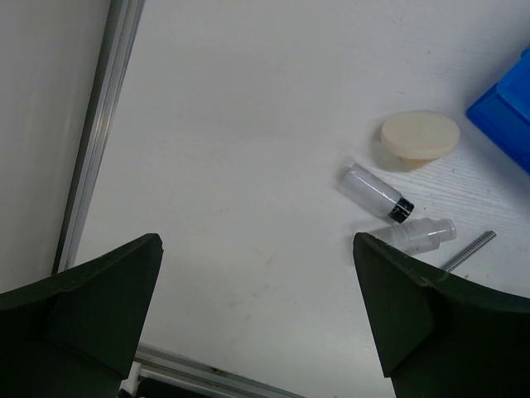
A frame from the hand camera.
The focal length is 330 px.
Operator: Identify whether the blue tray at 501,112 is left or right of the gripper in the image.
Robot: Right
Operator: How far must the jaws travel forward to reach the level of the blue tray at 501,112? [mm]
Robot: 225 millimeters
